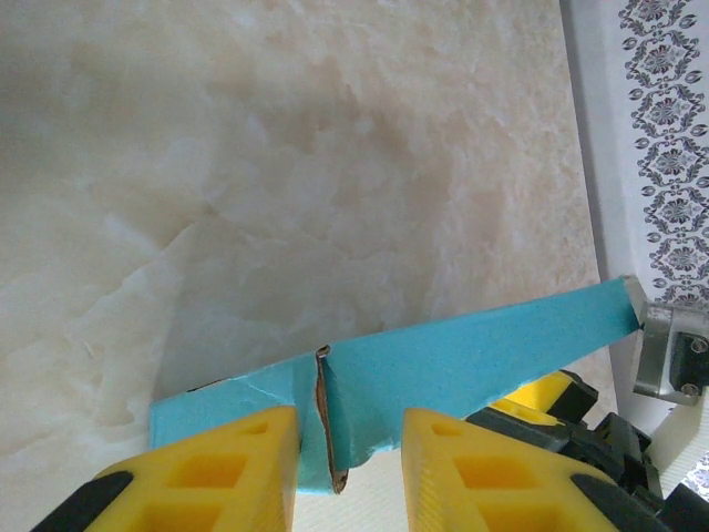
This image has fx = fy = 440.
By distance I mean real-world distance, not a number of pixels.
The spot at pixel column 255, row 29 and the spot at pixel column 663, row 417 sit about 675 mm from each other.
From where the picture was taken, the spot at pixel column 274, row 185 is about 233 mm away.
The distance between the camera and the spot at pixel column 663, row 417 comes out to 581 mm.
